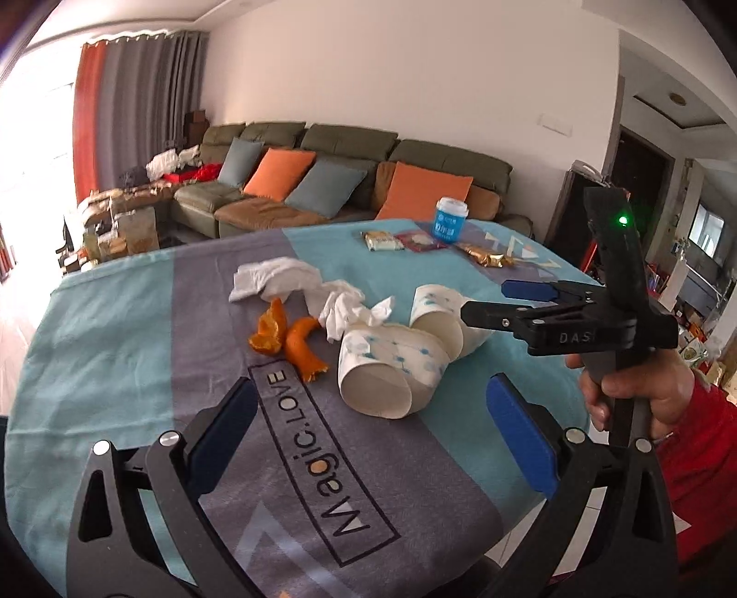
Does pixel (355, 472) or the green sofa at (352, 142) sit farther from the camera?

green sofa at (352, 142)

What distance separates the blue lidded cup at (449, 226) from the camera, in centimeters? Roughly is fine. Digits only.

48

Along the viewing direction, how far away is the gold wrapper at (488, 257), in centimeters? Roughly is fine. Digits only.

44

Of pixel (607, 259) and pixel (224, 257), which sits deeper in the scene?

pixel (224, 257)

